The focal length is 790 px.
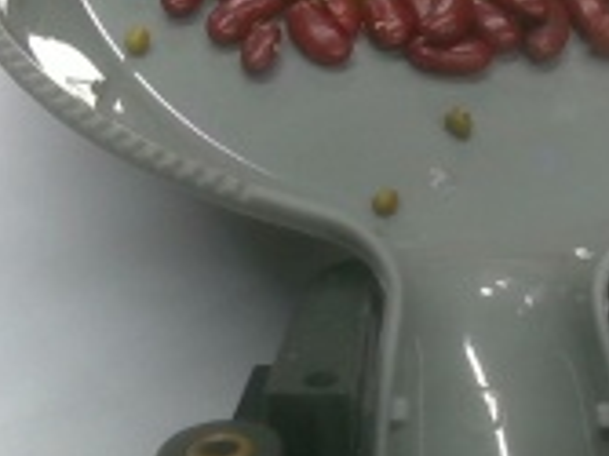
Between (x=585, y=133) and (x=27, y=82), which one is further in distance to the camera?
(x=585, y=133)

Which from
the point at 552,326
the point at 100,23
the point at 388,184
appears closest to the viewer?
the point at 552,326

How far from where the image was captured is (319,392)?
7.3cm

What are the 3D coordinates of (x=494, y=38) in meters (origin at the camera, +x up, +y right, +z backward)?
(0.038, 0.038, -0.157)

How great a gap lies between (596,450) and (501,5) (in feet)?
0.355

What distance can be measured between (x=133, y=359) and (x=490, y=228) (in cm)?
6.3

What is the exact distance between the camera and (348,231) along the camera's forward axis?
0.314 feet

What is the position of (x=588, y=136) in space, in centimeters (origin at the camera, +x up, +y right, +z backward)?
(1.7, 5.3, -14.3)

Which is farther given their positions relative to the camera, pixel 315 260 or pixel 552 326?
pixel 315 260

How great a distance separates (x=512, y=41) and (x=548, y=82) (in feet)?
0.038

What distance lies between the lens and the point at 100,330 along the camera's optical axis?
0.138 meters

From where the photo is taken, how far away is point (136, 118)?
138 millimetres

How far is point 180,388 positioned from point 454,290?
0.184 ft

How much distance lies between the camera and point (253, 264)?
14.2cm

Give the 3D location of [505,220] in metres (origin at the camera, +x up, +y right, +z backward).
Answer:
(0.001, 0.033, -0.126)

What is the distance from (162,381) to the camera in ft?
0.432

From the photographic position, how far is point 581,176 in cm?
13.5

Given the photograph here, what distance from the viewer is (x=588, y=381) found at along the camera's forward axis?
0.275 ft

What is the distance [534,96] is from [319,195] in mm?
50

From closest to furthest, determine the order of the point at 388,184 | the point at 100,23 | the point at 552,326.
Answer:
the point at 552,326, the point at 388,184, the point at 100,23

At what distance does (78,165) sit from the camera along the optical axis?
0.161m

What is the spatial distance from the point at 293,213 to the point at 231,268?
0.050m
